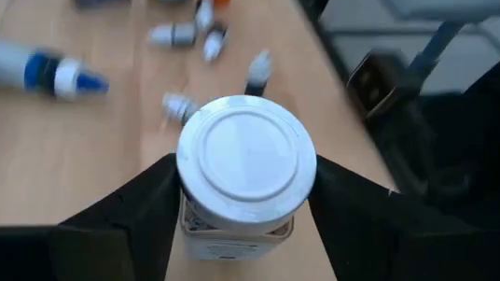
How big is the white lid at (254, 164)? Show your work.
Physical size ~ 4.6 cm
Edges: (187, 121), (306, 198)
Size in the image = sqrt((306 - 187)**2 + (198 - 121)**2) = 142 px
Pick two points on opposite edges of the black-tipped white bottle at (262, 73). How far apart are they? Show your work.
Physical size ~ 1.9 cm
Edges: (248, 71), (270, 75)
Size in the image = sqrt((270 - 248)**2 + (75 - 71)**2) = 22 px
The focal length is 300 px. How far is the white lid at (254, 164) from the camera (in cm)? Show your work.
Depth = focal length * physical size / size in the image = 300 * 4.6 / 142 = 9.7 cm
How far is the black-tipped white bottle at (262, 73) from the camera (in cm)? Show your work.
Depth = focal length * physical size / size in the image = 300 * 1.9 / 22 = 25.9 cm
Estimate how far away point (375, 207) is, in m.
0.066
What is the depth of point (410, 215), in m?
0.062
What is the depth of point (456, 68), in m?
1.589
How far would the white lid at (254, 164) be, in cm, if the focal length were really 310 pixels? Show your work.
Depth = focal length * physical size / size in the image = 310 * 4.6 / 142 = 10.0 cm
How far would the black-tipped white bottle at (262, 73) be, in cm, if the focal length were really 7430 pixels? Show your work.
Depth = focal length * physical size / size in the image = 7430 * 1.9 / 22 = 641.7 cm
